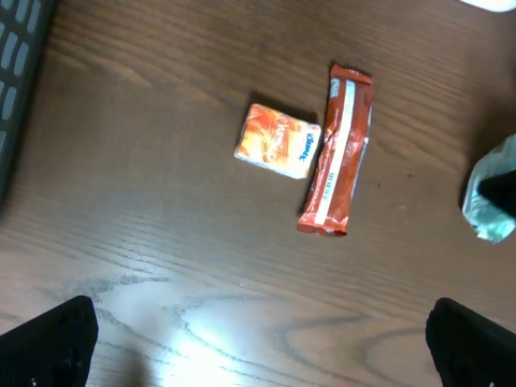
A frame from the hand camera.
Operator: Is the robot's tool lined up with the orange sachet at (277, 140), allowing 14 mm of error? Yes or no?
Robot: No.
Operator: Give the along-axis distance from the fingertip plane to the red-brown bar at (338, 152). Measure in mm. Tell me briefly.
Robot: Roughly 259 mm.
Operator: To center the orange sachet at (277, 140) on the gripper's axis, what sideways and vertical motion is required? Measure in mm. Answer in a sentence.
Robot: It's 17 mm right and 28 mm down.
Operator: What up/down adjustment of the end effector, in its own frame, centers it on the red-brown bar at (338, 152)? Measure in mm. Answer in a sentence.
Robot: Move the gripper 43 mm down.
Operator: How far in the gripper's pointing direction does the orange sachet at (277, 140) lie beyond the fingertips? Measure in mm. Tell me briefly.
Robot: 251 mm in the pointing direction.
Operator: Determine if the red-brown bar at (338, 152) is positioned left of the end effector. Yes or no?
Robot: No.
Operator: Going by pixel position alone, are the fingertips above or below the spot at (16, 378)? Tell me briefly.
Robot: The fingertips appear above the spot at (16, 378) in the image.
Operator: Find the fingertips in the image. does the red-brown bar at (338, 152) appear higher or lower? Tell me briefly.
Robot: The red-brown bar at (338, 152) is higher in the image.
